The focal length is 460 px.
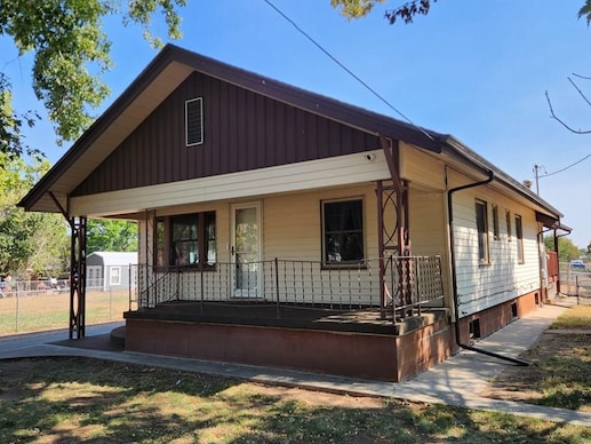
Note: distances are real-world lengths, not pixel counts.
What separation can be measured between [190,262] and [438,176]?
240 inches

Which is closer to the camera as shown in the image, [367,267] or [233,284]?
[367,267]

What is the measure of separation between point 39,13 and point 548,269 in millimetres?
19920

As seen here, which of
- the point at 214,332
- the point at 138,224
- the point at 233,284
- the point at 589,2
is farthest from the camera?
the point at 138,224

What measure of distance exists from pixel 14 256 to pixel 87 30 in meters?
35.1

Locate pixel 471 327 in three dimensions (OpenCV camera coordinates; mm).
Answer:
(3639, 2187, 9404)

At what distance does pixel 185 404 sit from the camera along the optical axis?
579 cm

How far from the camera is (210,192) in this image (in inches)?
349

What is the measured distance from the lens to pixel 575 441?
4.16m

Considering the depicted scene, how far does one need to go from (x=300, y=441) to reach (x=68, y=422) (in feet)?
8.96

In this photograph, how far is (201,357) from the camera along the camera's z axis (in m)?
8.53

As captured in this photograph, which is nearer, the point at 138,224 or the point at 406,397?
the point at 406,397

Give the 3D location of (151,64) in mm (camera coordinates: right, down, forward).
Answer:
(-2883, -3143, 9373)

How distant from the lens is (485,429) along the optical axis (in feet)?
15.0

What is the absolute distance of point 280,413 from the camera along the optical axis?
17.5 ft

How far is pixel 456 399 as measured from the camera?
5.57 metres

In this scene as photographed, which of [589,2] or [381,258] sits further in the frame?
[381,258]

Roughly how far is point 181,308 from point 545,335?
8.02 metres

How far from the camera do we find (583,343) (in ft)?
29.0

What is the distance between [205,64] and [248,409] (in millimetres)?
6275

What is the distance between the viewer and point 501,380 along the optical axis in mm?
6447

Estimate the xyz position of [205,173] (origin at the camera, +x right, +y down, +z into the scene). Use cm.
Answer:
(-176, -94, 903)

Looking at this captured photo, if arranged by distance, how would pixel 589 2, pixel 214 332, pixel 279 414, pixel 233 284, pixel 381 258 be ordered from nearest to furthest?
pixel 589 2 → pixel 279 414 → pixel 381 258 → pixel 214 332 → pixel 233 284
